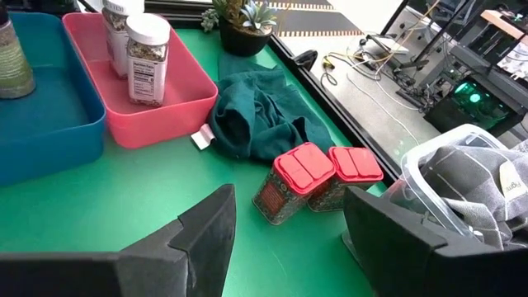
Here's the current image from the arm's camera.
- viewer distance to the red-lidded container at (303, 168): 28 cm.
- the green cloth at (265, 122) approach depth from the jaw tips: 27 cm.
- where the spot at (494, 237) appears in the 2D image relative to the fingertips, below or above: Below.
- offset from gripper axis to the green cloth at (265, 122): 1 cm left, 4 cm down.
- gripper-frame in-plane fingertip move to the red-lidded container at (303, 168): 3 cm right, 6 cm down.
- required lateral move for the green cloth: Left.
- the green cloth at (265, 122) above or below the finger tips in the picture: Above.
